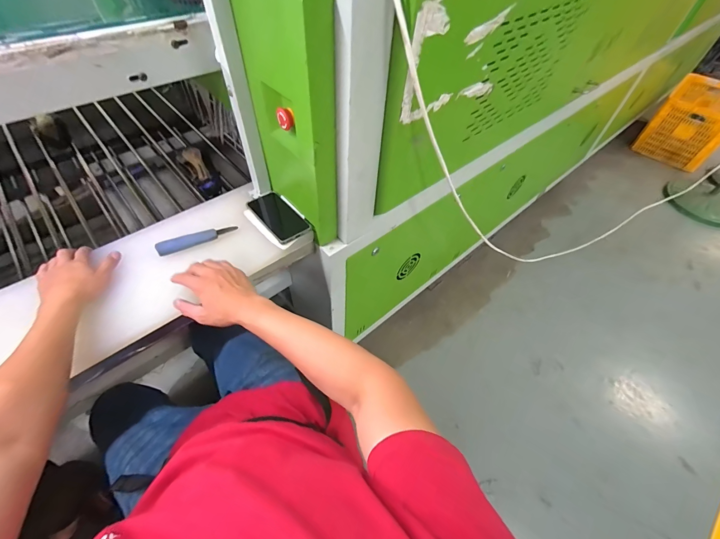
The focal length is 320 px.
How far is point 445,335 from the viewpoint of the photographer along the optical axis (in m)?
1.396

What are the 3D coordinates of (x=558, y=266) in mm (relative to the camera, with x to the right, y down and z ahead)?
(921, -16, 1493)

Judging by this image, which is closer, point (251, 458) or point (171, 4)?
point (251, 458)

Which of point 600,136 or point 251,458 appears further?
point 600,136

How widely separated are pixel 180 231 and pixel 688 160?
9.088 ft

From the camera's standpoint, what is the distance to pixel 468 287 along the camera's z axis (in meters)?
1.498

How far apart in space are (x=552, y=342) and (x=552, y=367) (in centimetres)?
11.3

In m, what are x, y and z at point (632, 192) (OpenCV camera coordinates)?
(1.892, -0.533, 2.232)

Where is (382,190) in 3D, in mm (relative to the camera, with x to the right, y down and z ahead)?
(47, -163, 662)

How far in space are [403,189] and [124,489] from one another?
2.433ft

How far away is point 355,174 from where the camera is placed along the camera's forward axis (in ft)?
1.958

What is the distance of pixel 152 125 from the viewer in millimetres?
1170

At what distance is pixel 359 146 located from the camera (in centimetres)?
55.5

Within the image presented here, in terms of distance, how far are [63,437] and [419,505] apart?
4.367 ft

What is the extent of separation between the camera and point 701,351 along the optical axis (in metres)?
1.204

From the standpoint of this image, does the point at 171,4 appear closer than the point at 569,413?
Yes

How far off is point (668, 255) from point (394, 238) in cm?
150.4

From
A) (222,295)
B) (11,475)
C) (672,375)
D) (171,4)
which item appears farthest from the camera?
(672,375)

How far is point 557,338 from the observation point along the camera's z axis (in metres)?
1.395

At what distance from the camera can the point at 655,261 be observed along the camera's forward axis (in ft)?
5.101

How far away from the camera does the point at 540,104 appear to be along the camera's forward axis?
0.858 metres

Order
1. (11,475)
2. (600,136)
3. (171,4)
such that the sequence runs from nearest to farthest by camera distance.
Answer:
(11,475) < (171,4) < (600,136)

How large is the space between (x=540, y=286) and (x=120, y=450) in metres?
1.578
